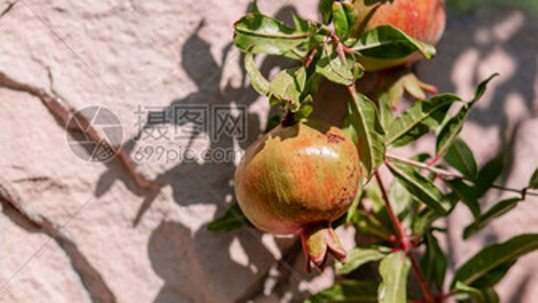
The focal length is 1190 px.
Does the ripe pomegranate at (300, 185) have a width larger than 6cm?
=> yes
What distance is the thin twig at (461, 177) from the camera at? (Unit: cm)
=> 78.1
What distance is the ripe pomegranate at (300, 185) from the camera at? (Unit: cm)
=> 70.2
